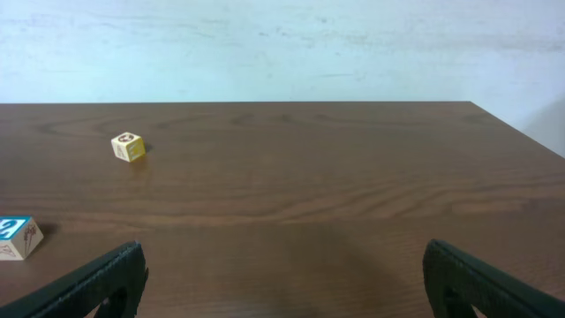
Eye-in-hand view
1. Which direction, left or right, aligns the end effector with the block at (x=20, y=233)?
The answer is left.
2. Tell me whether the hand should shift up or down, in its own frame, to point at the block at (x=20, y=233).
It's down in the gripper's frame.
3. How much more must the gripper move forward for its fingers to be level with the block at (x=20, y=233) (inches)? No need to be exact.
Around 6 inches forward.
